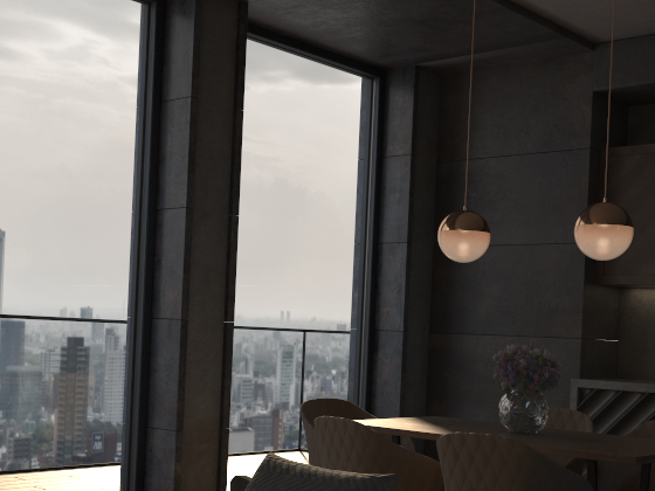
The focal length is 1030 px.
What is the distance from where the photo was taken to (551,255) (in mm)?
6611

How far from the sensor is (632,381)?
622cm

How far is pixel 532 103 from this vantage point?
22.4ft

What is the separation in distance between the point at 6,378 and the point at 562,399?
336 cm

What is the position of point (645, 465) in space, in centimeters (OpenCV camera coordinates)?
(132, 92, 420)

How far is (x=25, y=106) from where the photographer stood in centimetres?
526

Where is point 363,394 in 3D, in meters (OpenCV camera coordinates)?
(0.25, 1.03, 7.05)

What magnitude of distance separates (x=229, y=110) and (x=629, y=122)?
8.93 ft

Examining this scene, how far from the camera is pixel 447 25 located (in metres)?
6.19

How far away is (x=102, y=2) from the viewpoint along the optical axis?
5625 mm

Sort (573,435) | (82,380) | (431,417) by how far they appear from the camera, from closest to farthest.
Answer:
(573,435) → (431,417) → (82,380)

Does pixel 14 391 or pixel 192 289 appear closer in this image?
pixel 14 391

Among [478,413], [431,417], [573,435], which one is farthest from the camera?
[478,413]

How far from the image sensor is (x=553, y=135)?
6.69 meters

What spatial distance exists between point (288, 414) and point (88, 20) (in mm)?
2646

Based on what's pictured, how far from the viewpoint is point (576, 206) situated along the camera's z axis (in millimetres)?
6528

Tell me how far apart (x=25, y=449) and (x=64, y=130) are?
5.38ft

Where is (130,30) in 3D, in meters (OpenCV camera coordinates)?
(-1.06, -1.15, 5.75)

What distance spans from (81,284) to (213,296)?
73cm

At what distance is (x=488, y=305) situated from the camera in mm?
6896

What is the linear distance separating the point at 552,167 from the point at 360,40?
57.6 inches

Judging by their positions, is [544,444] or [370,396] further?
[370,396]

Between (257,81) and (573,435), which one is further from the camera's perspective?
(257,81)
